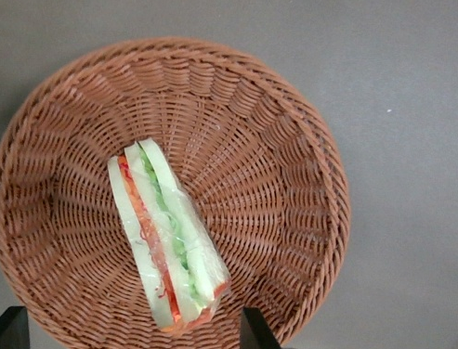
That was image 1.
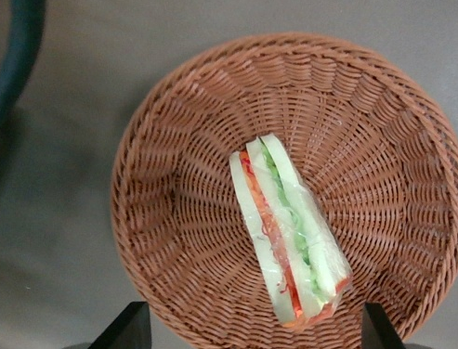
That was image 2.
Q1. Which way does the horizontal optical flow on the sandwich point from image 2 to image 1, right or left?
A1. left

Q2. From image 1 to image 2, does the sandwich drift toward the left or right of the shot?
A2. right

